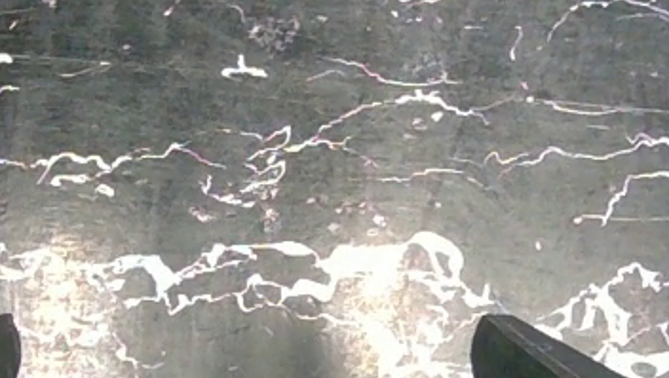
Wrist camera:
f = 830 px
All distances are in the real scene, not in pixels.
Operator: Between the spot at pixel (82, 238) and the spot at pixel (259, 27), how far is it? Tell me briefly.
Robot: About 0.102 m, straight-line.
Operator: Can you tell how far the spot at pixel (574, 175) is from the camera? Tell me briefly.
Robot: Approximately 0.313 m.
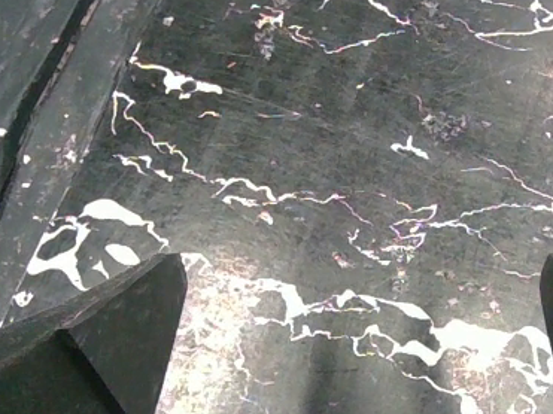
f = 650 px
Operator: Between the spot at pixel (400, 334) and the spot at pixel (269, 323), how far is it? Tell me briefly.
Robot: About 0.053 m, straight-line.
Operator: Can you tell how far the spot at pixel (400, 334) is from the camera? Tell me briefly.
Robot: Approximately 0.255 m.
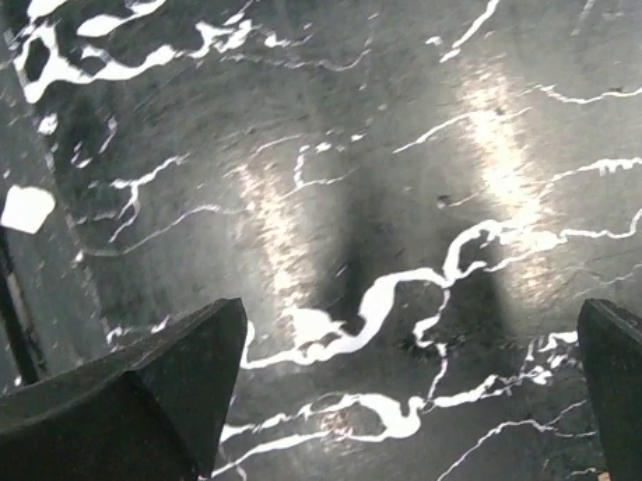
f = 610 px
Operator: Between the spot at pixel (0, 188) and the spot at pixel (16, 382), how far is it? Tell me briefly.
Robot: About 0.079 m, straight-line.
Operator: Can you tell how far the spot at pixel (274, 217) is from the camera? Tell me briefly.
Robot: Approximately 0.241 m.
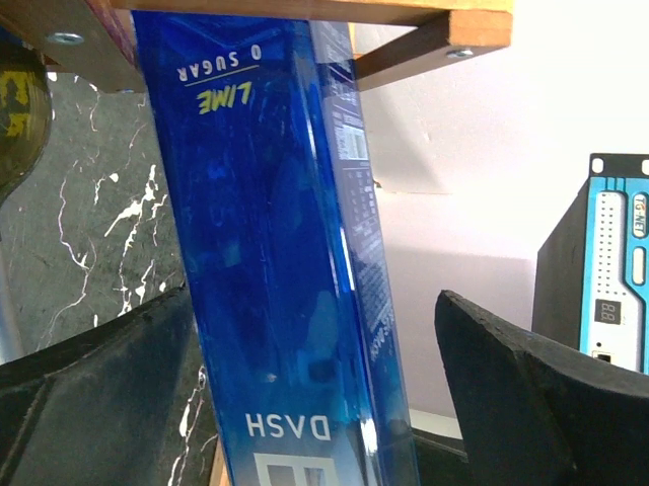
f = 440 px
Operator: Between the spot at pixel (1, 59) and the spot at pixel (282, 302), how far is it? Tell me briefly.
Robot: About 0.112 m, straight-line.
Operator: Can you tell how far the spot at pixel (137, 151) is from the camera? Tell me briefly.
Robot: Approximately 0.303 m.
